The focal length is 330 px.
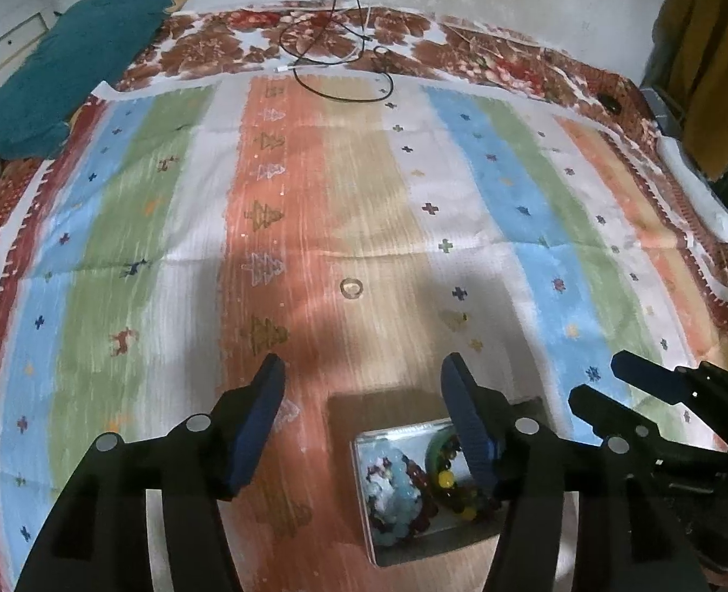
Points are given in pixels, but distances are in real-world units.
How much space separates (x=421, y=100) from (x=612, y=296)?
44.2cm

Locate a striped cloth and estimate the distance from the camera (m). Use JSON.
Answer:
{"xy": [519, 226], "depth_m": 0.380}

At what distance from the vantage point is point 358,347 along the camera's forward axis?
28.0cm

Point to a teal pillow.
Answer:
[65,80]

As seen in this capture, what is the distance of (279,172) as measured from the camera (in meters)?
0.364

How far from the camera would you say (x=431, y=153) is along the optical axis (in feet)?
1.403

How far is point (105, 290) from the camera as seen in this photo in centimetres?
25.8

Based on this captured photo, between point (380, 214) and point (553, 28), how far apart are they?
3.245 ft

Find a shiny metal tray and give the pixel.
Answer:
(368,528)

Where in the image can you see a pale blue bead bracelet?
[389, 490]

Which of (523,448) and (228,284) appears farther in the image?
(228,284)

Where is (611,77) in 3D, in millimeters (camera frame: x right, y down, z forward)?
(845, -723, 699)

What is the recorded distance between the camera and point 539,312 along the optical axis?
321 millimetres

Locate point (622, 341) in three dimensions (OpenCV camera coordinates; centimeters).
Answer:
(32.6, 6.2, 32.3)

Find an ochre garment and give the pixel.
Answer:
(708, 47)

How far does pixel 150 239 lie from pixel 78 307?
109mm

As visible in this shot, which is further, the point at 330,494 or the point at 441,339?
the point at 441,339

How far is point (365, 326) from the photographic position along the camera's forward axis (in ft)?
0.954

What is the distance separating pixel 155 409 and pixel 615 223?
67.3cm

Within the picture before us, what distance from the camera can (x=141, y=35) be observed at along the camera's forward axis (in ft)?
1.490

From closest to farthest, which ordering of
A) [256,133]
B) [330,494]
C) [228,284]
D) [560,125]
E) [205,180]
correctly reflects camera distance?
[330,494]
[228,284]
[205,180]
[256,133]
[560,125]

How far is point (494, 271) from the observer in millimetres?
337

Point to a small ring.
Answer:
[351,289]
